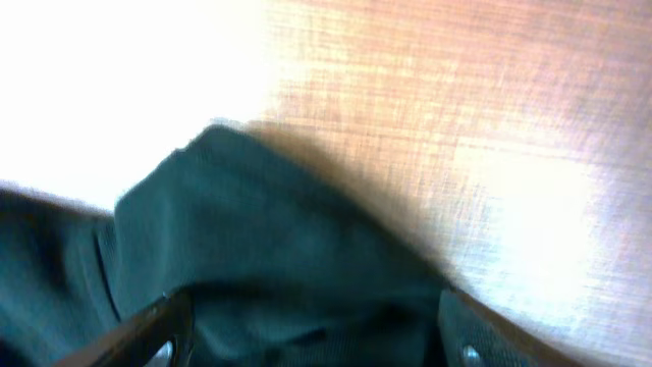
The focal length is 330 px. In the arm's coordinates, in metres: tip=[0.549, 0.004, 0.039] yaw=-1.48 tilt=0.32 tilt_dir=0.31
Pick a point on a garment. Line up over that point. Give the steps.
Garment: at (316, 292)
Spot straight below the gripper: (327, 270)
Gap right in the image ≈ -0.005 m
Gap up in the image ≈ -0.009 m
Image right, in the arm's axes = (cos(yaw), sin(yaw)) = (cos(-1.48), sin(-1.48)) = (0.091, -0.996)
Image up, in the arm's axes = (-sin(yaw), cos(yaw)) = (0.996, 0.091)
Move = gap right * image right + gap up * image up = -0.005 * (0.091, -0.996) + (-0.009) * (0.996, 0.091) = (-0.009, 0.004) m
Target = tip + move = (0.549, 0.004) + (-0.009, 0.004) = (0.540, 0.008) m
Length of the move = sqrt((-0.009)^2 + 0.004^2) = 0.010 m
Lined up to begin with (within 0.02 m)? 0.010 < 0.02, so yes
